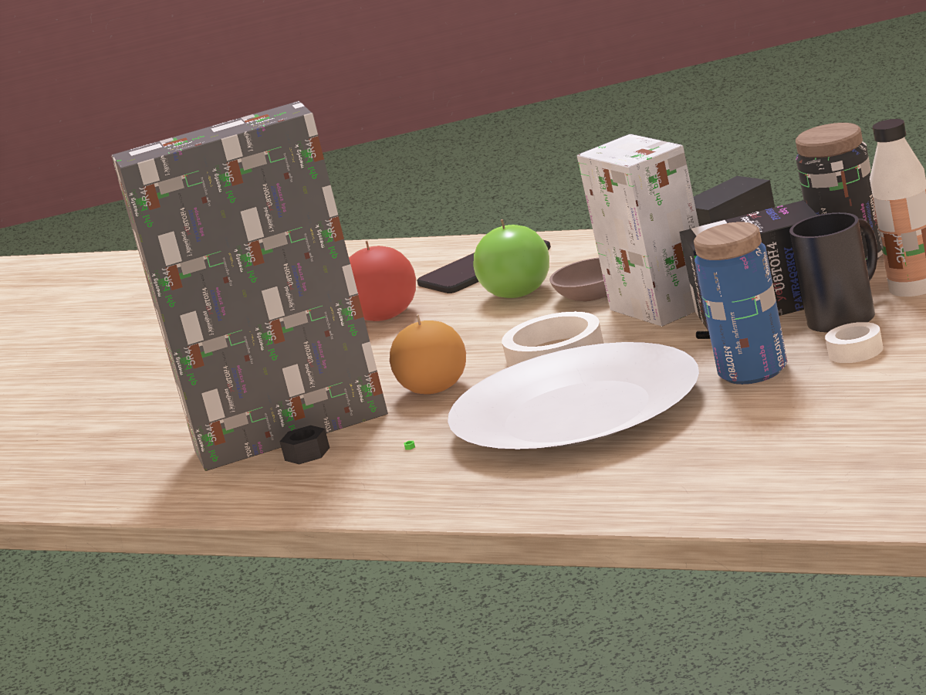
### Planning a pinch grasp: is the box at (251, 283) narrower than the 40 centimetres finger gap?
yes

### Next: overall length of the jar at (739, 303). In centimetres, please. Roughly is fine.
15 centimetres

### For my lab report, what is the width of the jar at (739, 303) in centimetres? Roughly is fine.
6 centimetres

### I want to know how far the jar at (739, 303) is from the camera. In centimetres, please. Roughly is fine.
229 centimetres

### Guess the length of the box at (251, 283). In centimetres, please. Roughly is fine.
30 centimetres

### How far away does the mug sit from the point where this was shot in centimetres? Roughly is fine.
237 centimetres

